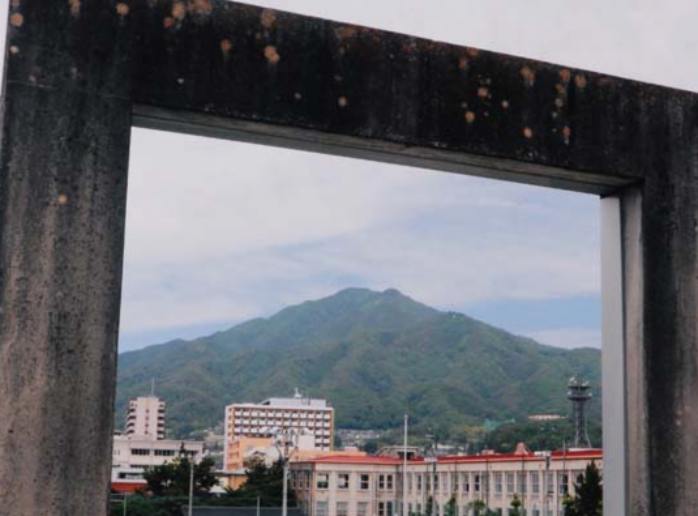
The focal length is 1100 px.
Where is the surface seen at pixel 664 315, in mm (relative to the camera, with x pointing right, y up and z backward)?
(1172, -213, -4061)

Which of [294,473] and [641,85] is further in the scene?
[294,473]

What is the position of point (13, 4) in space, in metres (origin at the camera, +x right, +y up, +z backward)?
(-1.03, 0.78, -3.37)

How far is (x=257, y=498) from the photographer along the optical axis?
1934 inches

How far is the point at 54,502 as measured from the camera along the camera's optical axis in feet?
10.6

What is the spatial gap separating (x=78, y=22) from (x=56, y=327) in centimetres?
96

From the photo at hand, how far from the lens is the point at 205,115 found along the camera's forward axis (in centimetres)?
361

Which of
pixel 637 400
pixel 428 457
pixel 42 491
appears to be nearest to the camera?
pixel 42 491

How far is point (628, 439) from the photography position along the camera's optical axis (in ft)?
13.3

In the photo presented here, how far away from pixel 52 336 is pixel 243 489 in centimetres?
5162

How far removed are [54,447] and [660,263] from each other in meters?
2.27

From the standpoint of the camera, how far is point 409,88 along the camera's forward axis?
12.6 feet

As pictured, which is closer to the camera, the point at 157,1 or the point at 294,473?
the point at 157,1

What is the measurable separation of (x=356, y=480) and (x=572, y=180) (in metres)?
59.2

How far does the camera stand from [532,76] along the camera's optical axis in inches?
159

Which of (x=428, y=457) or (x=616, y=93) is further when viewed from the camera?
(x=428, y=457)

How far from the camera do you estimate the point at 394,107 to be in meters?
3.83

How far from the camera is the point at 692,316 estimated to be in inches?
162

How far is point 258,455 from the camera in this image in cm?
7419

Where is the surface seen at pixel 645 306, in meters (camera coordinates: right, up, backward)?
(1.10, -0.18, -4.05)

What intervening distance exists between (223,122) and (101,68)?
442mm

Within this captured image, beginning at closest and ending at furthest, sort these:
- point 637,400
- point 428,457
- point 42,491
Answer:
point 42,491
point 637,400
point 428,457

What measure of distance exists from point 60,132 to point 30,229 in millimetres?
319
